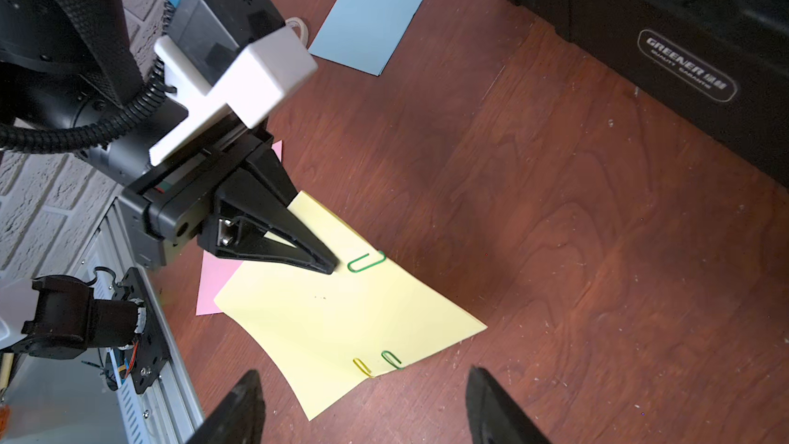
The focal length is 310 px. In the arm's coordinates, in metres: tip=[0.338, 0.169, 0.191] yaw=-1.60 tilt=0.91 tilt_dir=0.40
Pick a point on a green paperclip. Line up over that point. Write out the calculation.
Green paperclip: at (365, 261)
Spot straight below the gripper: (479, 351)
Error right in the image ≈ -0.047 m
Error up in the image ≈ 0.053 m
Image right, in the arm's axes = (cos(yaw), sin(yaw)) = (cos(-1.60), sin(-1.60)) = (-0.029, -1.000)
Image up, in the arm's axes = (-sin(yaw), cos(yaw)) = (1.000, -0.029)
Move = error right × image right + error up × image up = -0.047 × (-0.029, -1.000) + 0.053 × (1.000, -0.029) = (0.054, 0.045) m
New position = tip + move = (0.338, 0.169) + (0.054, 0.045) = (0.392, 0.214) m
Length of the move = √(0.054² + 0.045²) = 0.070 m
Already lined up (within 0.02 m)? 0.070 ≥ 0.02, so no
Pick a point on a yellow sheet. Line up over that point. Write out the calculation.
Yellow sheet: at (346, 322)
Spot straight below the gripper: (479, 351)
Error right in the image ≈ -0.086 m
Error up in the image ≈ 0.020 m
Image right, in the arm's axes = (cos(yaw), sin(yaw)) = (cos(-1.60), sin(-1.60)) = (-0.029, -1.000)
Image up, in the arm's axes = (-sin(yaw), cos(yaw)) = (1.000, -0.029)
Move = error right × image right + error up × image up = -0.086 × (-0.029, -1.000) + 0.020 × (1.000, -0.029) = (0.022, 0.085) m
New position = tip + move = (0.338, 0.169) + (0.022, 0.085) = (0.360, 0.254) m
Length of the move = √(0.022² + 0.085²) = 0.088 m
Already lined up (within 0.02 m)? 0.088 ≥ 0.02, so no
